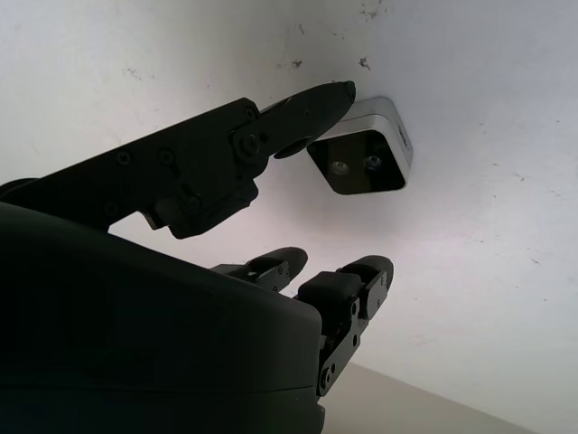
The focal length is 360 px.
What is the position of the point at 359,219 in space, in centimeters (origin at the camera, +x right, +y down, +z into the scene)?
(4.4, 0.1, 25.0)

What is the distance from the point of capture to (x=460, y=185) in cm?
19.2

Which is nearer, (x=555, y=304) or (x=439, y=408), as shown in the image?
(x=555, y=304)

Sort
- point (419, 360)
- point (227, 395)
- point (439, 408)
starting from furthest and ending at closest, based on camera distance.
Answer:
point (439, 408), point (419, 360), point (227, 395)

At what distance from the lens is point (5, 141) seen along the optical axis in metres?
0.332

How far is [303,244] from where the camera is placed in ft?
1.008

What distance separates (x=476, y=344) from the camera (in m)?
0.368

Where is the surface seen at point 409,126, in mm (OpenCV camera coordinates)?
(55, -44, 172)

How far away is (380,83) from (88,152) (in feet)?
0.836

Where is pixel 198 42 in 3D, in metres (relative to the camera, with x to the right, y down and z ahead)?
(-0.048, -0.085, 0.171)

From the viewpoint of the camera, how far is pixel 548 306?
0.259 meters

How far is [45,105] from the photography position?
258 millimetres

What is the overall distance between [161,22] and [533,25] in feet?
0.510

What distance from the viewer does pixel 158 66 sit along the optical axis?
0.192 m

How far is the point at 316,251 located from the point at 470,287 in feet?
0.415

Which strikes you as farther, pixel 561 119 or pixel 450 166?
pixel 450 166

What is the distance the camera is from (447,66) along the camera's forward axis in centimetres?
14.1

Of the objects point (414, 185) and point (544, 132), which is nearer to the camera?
point (544, 132)

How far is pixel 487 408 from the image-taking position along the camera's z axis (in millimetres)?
578

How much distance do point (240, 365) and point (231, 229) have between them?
260 mm

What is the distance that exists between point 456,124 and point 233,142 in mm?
116

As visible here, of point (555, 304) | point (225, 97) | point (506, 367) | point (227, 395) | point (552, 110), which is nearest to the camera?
point (227, 395)
